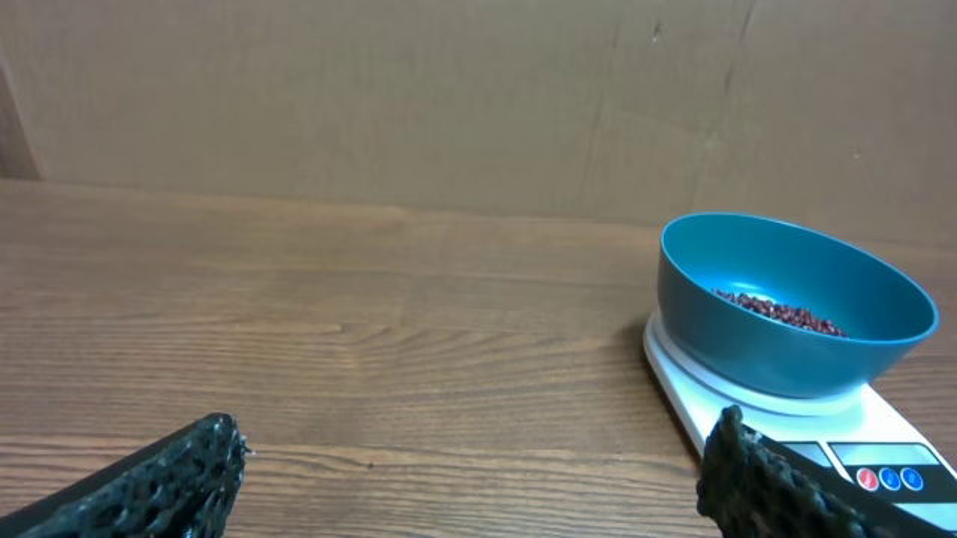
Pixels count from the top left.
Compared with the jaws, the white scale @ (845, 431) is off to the right.
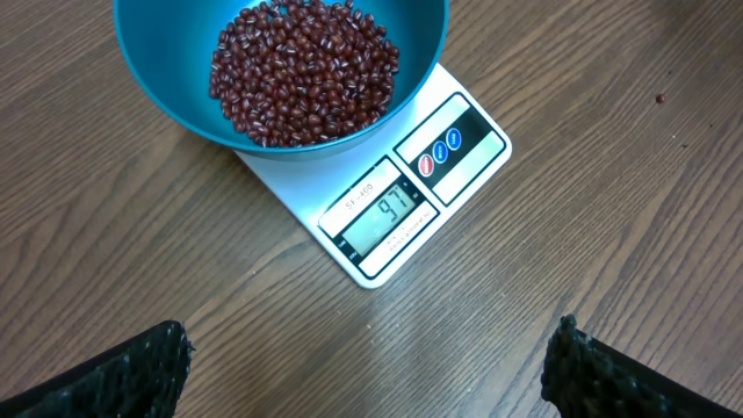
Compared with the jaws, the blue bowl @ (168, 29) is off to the left.
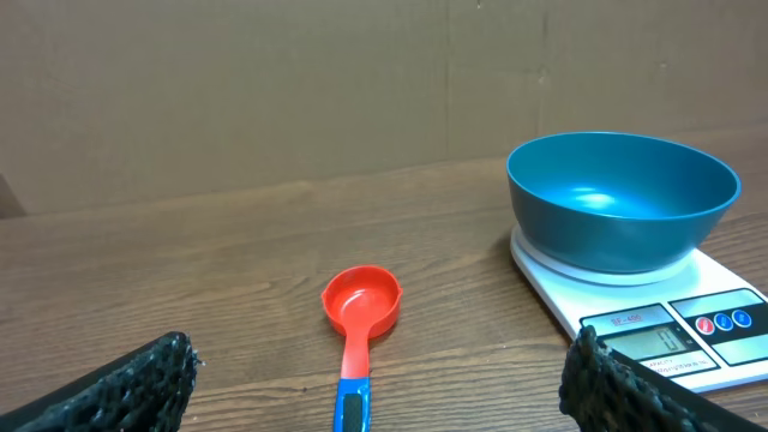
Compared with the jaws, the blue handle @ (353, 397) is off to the left.
